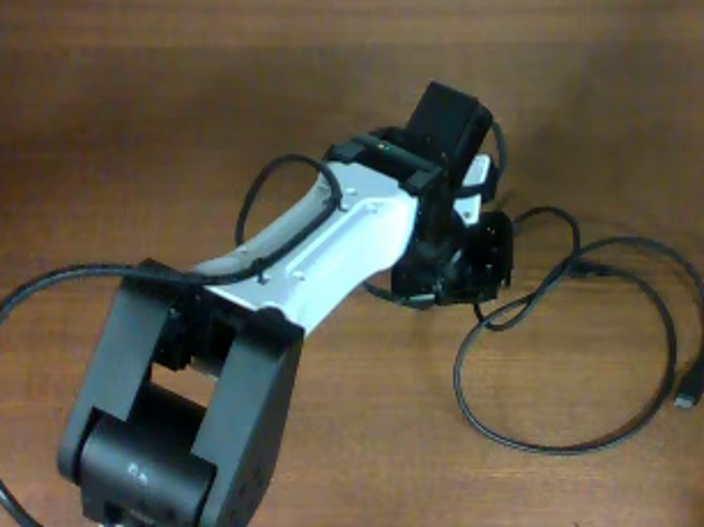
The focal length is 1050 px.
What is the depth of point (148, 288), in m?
0.506
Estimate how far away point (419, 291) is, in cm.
85.0
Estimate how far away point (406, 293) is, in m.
0.854
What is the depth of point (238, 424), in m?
0.495
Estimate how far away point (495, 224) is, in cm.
84.4
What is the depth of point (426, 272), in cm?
80.7
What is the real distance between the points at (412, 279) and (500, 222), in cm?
8.6
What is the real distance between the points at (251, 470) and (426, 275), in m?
0.320
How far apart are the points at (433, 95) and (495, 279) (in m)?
0.158
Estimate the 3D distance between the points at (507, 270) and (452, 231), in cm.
6.3
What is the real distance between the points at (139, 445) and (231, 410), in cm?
5.3
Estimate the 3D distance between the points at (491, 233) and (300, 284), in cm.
31.8
